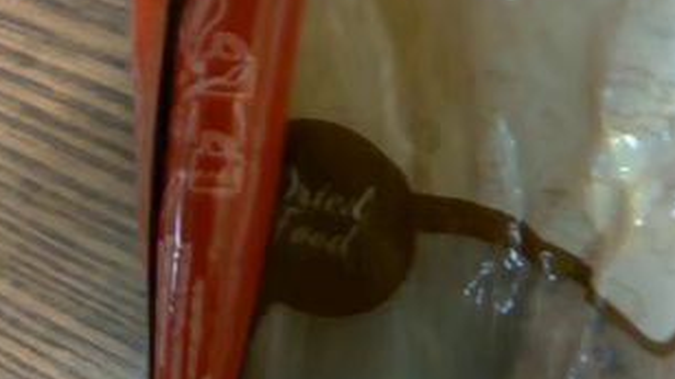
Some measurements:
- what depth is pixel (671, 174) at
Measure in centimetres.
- 8.4 centimetres
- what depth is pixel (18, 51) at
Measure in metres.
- 0.093 metres
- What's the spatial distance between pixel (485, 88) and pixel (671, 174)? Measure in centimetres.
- 2.1 centimetres
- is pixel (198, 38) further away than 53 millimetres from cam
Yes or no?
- Yes
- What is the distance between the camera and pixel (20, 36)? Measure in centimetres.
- 9.3 centimetres
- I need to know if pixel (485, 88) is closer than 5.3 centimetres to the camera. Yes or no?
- No
